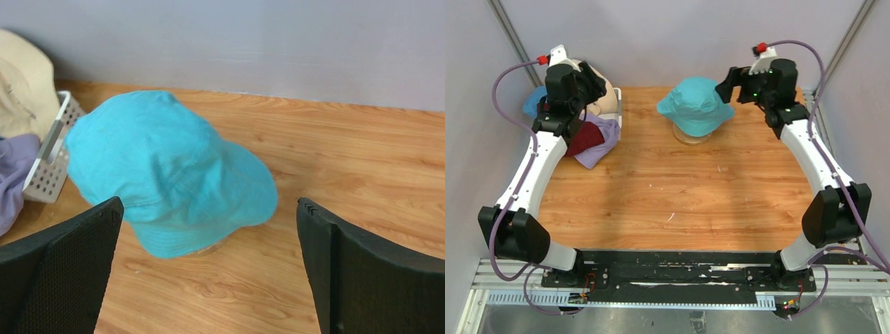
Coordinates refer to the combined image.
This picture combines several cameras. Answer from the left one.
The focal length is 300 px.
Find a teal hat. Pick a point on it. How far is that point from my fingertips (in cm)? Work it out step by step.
Where the fingertips would meet: pixel (209, 204), depth ≈ 14.9 cm
Teal hat: pixel (210, 200), depth ≈ 30.0 cm
Forward = object depth − fingertip depth = 30.0 − 14.9 = 15.1 cm
Right of the fingertips ≈ -0.6 cm
Down from the fingertips ≈ 1.6 cm
Total distance = √(forward² + right² + down²) = √(15.1² + (-0.6)² + 1.6²) = 15.2 cm
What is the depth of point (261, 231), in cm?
43.8
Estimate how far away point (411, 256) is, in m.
0.08
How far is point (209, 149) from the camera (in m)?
0.28
